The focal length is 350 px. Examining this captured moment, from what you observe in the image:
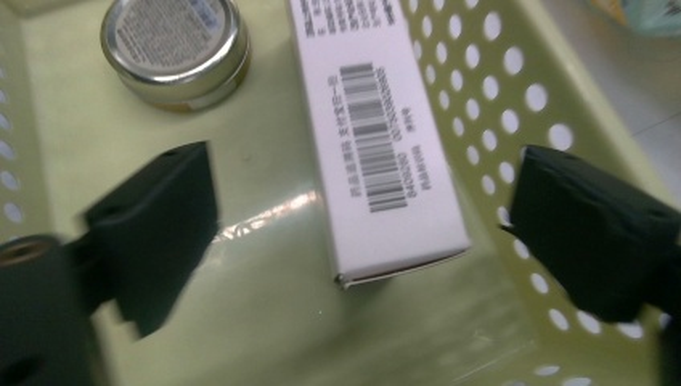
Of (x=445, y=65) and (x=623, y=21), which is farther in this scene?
(x=623, y=21)

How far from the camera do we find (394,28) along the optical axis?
0.089m

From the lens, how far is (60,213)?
164 millimetres

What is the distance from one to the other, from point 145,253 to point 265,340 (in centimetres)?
10.1

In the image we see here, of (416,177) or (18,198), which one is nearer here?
(416,177)

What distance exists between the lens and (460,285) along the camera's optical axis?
16.1 cm

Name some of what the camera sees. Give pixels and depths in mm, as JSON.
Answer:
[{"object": "basket floor", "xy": [265, 320], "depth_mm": 154}, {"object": "white box", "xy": [378, 145], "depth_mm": 79}, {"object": "round tin", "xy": [172, 44], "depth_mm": 167}]

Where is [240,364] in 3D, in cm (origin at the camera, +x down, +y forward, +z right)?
(7.3, 14.9, -4.3)

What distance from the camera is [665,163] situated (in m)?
0.184

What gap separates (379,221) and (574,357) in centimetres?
10.5

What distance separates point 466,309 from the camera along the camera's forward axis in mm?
158

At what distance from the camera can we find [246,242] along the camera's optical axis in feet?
0.537

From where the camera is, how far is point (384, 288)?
0.159 m

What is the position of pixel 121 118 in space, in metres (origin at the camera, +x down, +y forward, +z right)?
(-0.039, 0.180, -0.114)

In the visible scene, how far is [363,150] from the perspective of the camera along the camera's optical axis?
7.9 centimetres

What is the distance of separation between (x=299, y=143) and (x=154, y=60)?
0.078 metres

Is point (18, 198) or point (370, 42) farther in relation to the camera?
point (18, 198)
